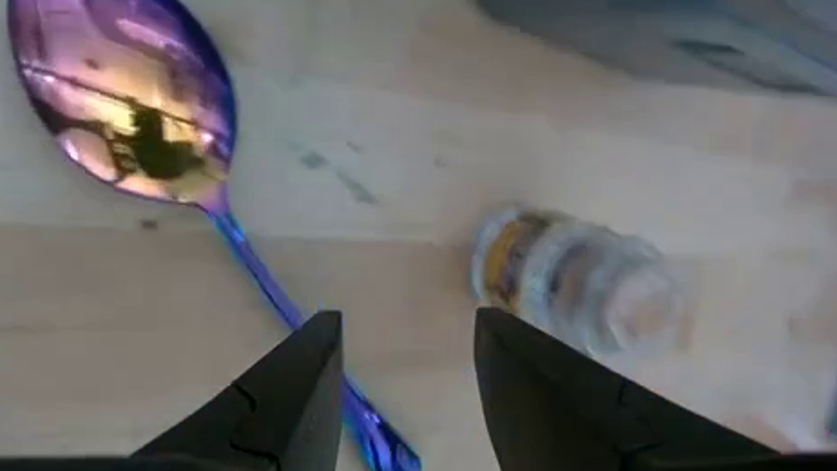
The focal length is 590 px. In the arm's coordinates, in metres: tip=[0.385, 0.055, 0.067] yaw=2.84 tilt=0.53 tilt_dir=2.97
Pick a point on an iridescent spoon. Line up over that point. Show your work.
Iridescent spoon: at (125, 82)
Where the gripper would land: (263, 232)
Error right in the image ≈ -0.034 m
Error up in the image ≈ 0.043 m
Image right, in the arm's axes = (cos(yaw), sin(yaw)) = (cos(2.84), sin(2.84)) = (-0.955, 0.297)
Image up, in the arm's axes = (-sin(yaw), cos(yaw)) = (-0.297, -0.955)
Move = error right * image right + error up * image up = -0.034 * (-0.955, 0.297) + 0.043 * (-0.297, -0.955) = (0.020, -0.051) m
Goal = tip + move = (0.385, 0.055) + (0.020, -0.051) = (0.405, 0.004) m
Distance to move = sqrt(0.020^2 + (-0.051)^2) = 0.055 m
Lined up before moving (within 0.02 m)? 0.055 >= 0.02, so no
